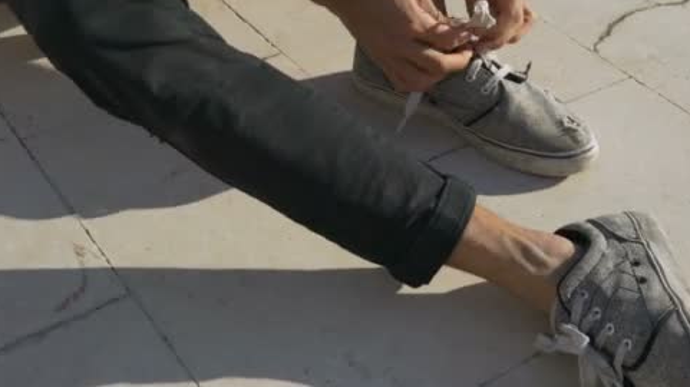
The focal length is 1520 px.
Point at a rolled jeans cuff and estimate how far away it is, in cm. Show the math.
Position in the image: (438, 235)
Endpoints: (406, 284), (468, 185)
Size in the image = sqrt((468 - 406)^2 + (284 - 185)^2) = 117 px
Physical size: about 11.1 cm
Distance from the camera = focal length * physical size / size in the image = 1520 * 11.1 / 117 = 144.2 cm
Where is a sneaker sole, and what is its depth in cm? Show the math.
Position in the image: (492, 146)
Endpoints: (352, 80), (584, 169)
Size in the image = sqrt((584 - 352)^2 + (169 - 80)^2) = 248 px
Physical size: about 28.2 cm
Distance from the camera = focal length * physical size / size in the image = 1520 * 28.2 / 248 = 172.8 cm
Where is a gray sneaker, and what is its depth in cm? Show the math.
Position in the image: (497, 116)
Endpoints: (356, 62), (597, 151)
Size in the image = sqrt((597 - 356)^2 + (151 - 62)^2) = 257 px
Physical size: about 29.2 cm
Distance from the camera = focal length * physical size / size in the image = 1520 * 29.2 / 257 = 172.7 cm
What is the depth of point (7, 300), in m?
1.53
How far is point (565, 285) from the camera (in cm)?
149.1
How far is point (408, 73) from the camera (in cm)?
158.4
